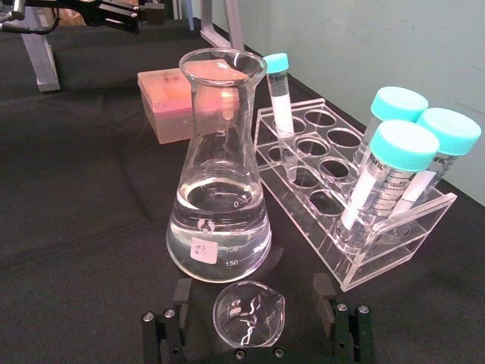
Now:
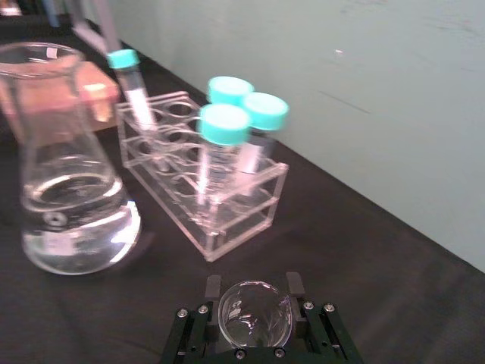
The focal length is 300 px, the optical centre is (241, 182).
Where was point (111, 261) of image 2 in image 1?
[245, 273]
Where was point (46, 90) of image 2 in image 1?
[233, 98]
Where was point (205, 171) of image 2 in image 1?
[364, 194]
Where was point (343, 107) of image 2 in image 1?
out of view
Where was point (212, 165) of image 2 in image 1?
[379, 190]
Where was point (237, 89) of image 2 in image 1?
[411, 103]
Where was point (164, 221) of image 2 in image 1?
[293, 237]
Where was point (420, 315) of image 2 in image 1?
out of view
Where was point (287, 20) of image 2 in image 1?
[425, 20]
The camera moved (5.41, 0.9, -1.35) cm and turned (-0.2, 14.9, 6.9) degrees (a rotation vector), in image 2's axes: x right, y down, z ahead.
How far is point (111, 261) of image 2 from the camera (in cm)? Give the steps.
Same point in image 1: (245, 273)
Lens distortion: small
Corrected for the turn = (245, 273) rotated by (0.2, -14.9, -6.9) degrees = (177, 278)
Parallax in x = 177 - 111 = 66 px
Pixels from centre = 177 - 241 = -64 px
Depth = (focal length × move right - pixels from centre × move ahead) / parallax = (300 × 5.41 - (-64) × (-1.35)) / 66 = (1623 - 86.4) / 66 = 1536.6 / 66 = 23.3 cm
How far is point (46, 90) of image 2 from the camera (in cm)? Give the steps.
Same point in image 1: (233, 98)
Lens distortion: small
Corrected for the turn = (233, 98) rotated by (0.2, -14.9, -6.9) degrees = (142, 99)
Parallax in x = 142 - 46 = 96 px
Pixels from centre = 142 - 241 = -99 px
Depth = (focal length × move right - pixels from centre × move ahead) / parallax = (300 × 5.41 - (-99) × (-1.35)) / 96 = (1623 - 133.65) / 96 = 1489.35 / 96 = 15.5 cm
